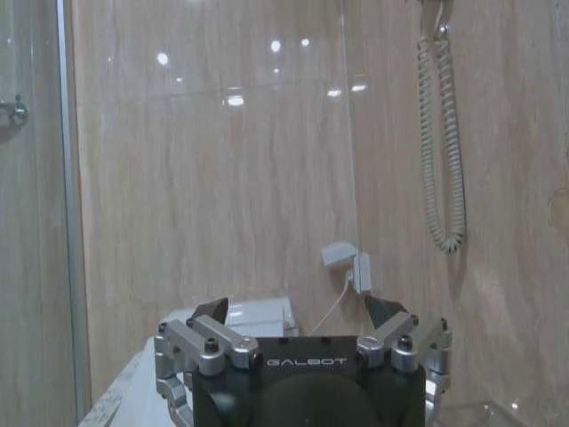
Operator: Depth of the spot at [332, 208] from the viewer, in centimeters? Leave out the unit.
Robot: 87.5
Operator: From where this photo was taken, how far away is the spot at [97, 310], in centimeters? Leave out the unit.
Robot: 87.1
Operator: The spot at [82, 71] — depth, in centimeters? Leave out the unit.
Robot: 89.5
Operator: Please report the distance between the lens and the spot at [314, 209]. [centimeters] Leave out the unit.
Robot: 87.8
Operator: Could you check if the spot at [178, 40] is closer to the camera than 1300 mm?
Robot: yes
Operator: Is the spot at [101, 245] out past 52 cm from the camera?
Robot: yes
